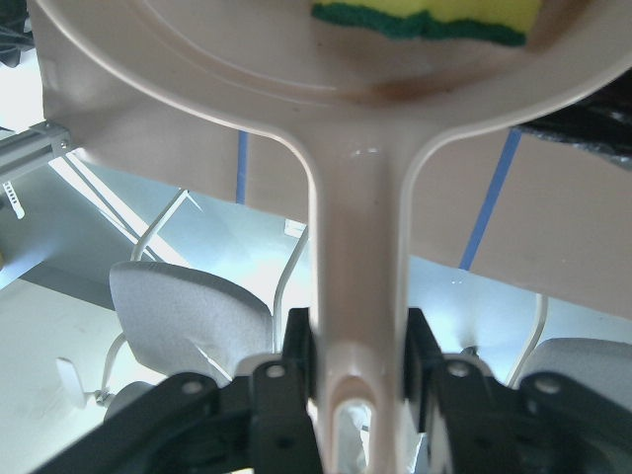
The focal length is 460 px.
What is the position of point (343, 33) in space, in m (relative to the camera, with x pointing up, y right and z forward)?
(0.072, 0.008, 0.161)

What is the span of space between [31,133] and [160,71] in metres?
0.468

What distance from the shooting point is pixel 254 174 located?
0.459 metres

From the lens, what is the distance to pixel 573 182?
36.5cm

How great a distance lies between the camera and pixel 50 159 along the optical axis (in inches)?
20.51

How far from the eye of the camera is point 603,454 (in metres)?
0.088

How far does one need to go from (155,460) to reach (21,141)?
537 mm

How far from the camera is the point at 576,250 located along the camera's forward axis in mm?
388

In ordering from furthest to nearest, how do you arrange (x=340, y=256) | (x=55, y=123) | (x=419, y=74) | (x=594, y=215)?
1. (x=55, y=123)
2. (x=594, y=215)
3. (x=419, y=74)
4. (x=340, y=256)

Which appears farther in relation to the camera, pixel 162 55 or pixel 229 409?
pixel 162 55

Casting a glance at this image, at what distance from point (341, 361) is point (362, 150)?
61 millimetres

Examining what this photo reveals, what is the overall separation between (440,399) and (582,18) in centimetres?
13.2

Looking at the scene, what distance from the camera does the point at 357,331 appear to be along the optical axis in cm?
12.8

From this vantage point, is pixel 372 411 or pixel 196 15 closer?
pixel 372 411

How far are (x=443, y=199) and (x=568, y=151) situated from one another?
0.336ft

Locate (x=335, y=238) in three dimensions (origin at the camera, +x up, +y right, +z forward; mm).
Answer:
(-1, 4, 130)

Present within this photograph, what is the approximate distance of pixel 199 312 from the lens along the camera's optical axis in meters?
1.025

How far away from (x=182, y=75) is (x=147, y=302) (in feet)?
3.395

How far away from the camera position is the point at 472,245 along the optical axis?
41.5 centimetres

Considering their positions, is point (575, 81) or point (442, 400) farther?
point (575, 81)

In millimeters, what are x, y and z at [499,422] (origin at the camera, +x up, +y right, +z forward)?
(-35, 34, 86)

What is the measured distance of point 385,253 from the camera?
12.8 centimetres

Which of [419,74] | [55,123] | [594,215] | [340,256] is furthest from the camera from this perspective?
[55,123]
